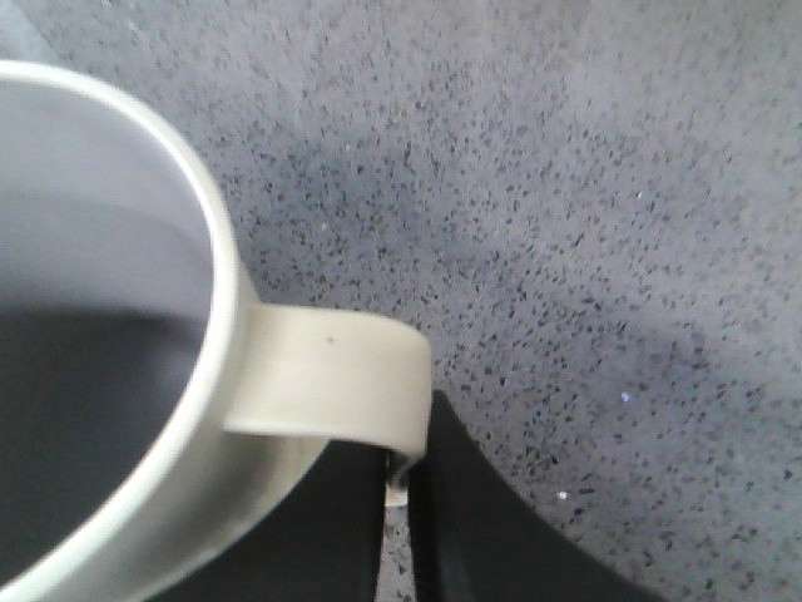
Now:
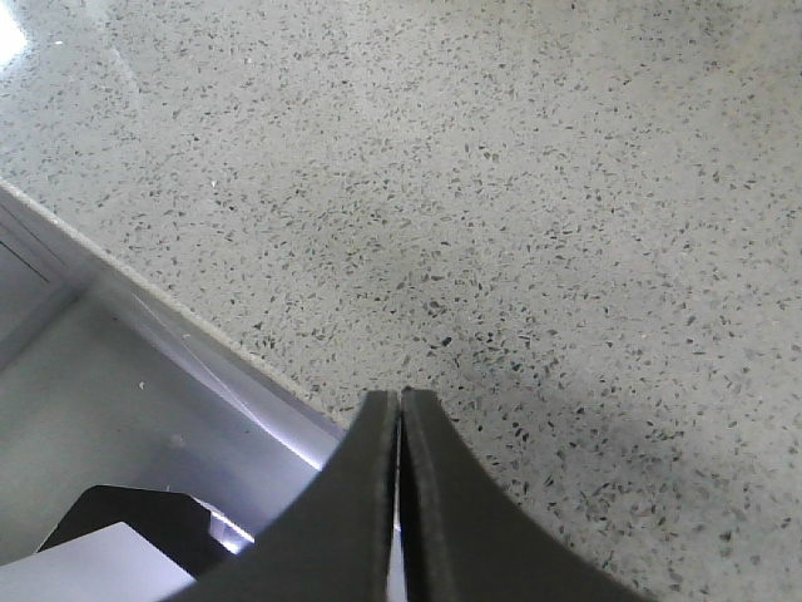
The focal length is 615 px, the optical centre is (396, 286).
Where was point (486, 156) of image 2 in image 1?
out of view
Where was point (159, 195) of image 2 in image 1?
out of view
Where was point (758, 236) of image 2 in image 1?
out of view
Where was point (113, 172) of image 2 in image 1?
out of view
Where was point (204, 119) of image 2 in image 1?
out of view
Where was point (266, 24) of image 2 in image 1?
out of view
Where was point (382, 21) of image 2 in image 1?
out of view
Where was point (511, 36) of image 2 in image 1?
out of view
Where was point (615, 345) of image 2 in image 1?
out of view
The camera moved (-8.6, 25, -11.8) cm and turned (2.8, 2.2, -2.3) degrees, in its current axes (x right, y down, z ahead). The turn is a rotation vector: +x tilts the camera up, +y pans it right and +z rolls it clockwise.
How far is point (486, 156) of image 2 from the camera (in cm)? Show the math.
Same point in image 1: out of view, so can't triangulate
Depth ≈ 24.2 cm
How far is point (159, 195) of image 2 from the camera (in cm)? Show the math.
Same point in image 1: out of view, so can't triangulate
Depth ≈ 24.1 cm
